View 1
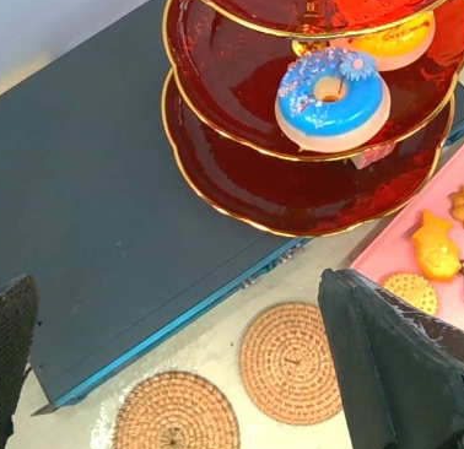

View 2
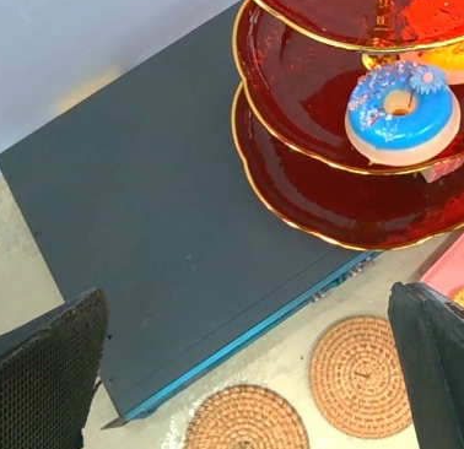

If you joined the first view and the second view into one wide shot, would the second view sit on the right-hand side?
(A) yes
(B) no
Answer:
B
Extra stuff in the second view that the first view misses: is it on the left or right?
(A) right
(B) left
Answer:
B
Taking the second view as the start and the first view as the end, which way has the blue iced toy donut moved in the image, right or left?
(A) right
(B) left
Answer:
B
